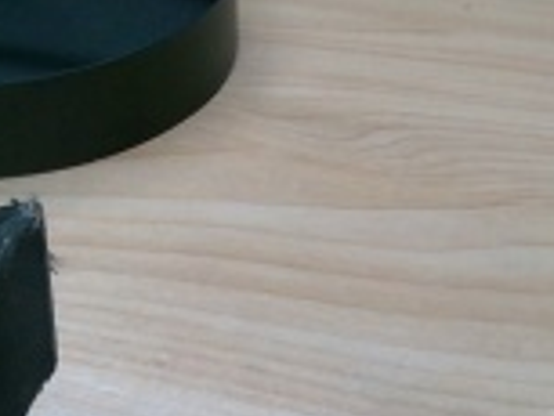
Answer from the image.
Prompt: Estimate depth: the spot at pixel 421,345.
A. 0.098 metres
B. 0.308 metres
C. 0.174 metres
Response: C

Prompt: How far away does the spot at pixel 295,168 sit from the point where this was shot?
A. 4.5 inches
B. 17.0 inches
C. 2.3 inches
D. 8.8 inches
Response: D

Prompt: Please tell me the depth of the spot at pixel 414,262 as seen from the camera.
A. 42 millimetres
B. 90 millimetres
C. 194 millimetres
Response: C

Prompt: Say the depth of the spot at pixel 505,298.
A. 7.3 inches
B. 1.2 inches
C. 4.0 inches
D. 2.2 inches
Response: A

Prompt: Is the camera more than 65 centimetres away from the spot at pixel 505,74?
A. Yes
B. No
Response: B

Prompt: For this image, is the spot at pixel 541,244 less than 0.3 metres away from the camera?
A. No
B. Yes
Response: B

